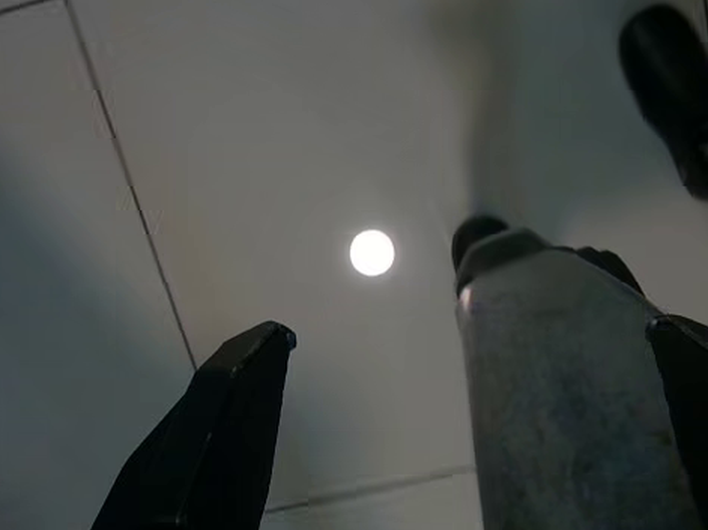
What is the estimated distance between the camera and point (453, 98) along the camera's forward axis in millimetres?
559

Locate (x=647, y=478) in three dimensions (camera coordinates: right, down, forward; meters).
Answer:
(0.052, 0.038, 0.104)

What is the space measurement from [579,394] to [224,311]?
0.55m

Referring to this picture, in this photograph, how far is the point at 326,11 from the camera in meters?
0.55

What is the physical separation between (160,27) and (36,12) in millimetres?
112

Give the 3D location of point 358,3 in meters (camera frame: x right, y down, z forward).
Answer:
(0.004, -0.235, 0.549)

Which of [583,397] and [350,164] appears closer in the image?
[583,397]

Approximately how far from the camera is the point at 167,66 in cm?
59.0

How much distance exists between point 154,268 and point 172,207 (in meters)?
0.07

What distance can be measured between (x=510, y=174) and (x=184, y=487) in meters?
0.53

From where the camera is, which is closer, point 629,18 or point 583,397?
point 583,397

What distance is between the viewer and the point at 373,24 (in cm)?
55.2

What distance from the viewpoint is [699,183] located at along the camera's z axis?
515mm

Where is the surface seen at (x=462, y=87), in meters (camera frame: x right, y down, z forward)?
(0.100, -0.164, 0.557)

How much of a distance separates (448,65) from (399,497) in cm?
45.0

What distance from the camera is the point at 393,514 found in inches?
26.40

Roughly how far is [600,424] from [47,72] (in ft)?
2.06

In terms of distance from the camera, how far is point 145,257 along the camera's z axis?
646 millimetres

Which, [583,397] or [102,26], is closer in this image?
[583,397]

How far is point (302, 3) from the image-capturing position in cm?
55.5

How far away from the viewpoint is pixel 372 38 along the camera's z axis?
55.5cm
